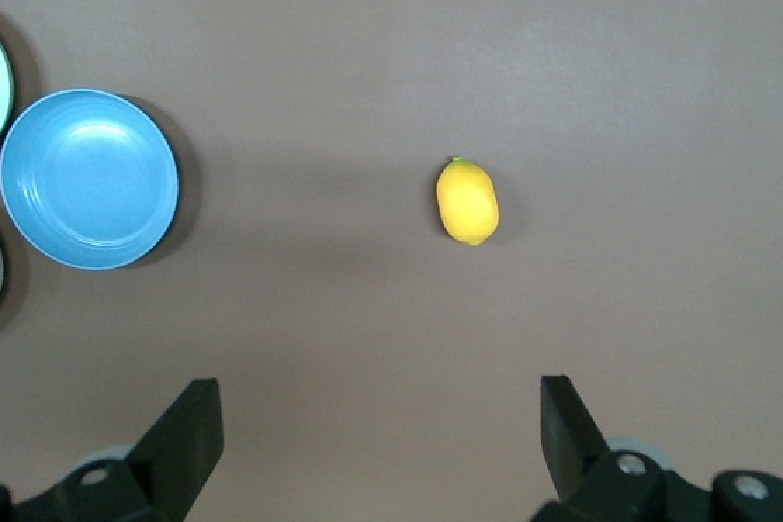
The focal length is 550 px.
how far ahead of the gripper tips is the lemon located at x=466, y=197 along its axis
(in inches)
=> 14.6 in
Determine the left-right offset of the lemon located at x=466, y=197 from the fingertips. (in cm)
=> right: 6.1 cm
